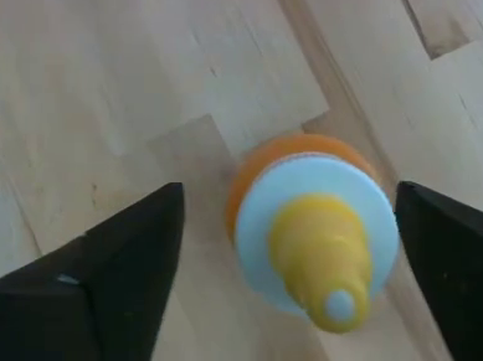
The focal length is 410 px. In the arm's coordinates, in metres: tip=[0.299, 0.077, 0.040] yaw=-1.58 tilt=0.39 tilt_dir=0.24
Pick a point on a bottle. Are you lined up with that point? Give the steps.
Bottle: pixel (308, 212)
Spot straight below the gripper: (299, 205)
Gap right in the picture ≈ 0.002 m
Gap up in the picture ≈ 0.006 m
Picture right, in the arm's axes = (cos(yaw), sin(yaw)) = (cos(-1.58), sin(-1.58)) = (-0.009, -1.000)
Picture up, in the arm's axes = (-sin(yaw), cos(yaw)) = (1.000, -0.009)
Move = gap right * picture right + gap up * picture up = 0.002 * (-0.009, -1.000) + 0.006 * (1.000, -0.009) = (0.006, -0.002) m
Goal = tip + move = (0.299, 0.077) + (0.006, -0.002) = (0.305, 0.075) m
Length of the move = sqrt(0.006^2 + (-0.002)^2) = 0.006 m
Lined up (within 0.02 m)? 0.006 < 0.02, so yes
